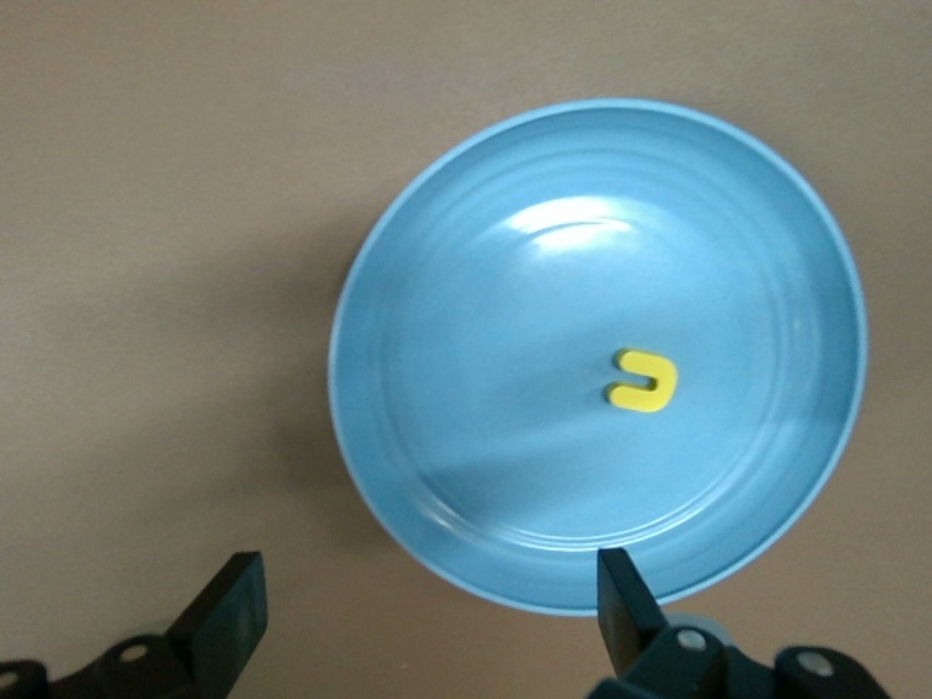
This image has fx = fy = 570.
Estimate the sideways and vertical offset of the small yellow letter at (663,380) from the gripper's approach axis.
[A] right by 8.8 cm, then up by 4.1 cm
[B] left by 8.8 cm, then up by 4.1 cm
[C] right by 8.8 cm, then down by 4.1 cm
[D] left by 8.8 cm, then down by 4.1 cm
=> [A]
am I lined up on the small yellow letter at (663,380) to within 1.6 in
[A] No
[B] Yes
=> [A]
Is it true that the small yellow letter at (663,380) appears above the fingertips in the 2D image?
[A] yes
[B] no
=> [A]
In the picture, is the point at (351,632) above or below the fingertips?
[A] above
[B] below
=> [B]
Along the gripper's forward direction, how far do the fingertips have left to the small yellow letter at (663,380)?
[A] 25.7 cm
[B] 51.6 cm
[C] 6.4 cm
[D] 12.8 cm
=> [C]
